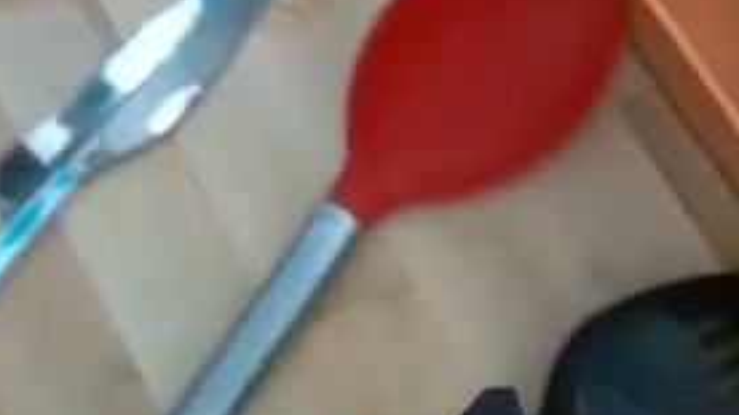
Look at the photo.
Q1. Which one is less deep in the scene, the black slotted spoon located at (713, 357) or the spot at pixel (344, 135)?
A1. black slotted spoon located at (713, 357)

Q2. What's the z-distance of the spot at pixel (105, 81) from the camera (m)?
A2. 0.31

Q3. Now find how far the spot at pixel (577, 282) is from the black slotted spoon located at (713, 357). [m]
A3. 0.05

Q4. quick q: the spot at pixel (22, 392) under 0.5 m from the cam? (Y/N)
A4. Y.

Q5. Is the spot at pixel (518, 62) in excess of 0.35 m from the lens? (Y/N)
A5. N.

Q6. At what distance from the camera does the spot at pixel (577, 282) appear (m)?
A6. 0.27

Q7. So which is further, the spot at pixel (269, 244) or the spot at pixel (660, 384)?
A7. spot at pixel (269, 244)

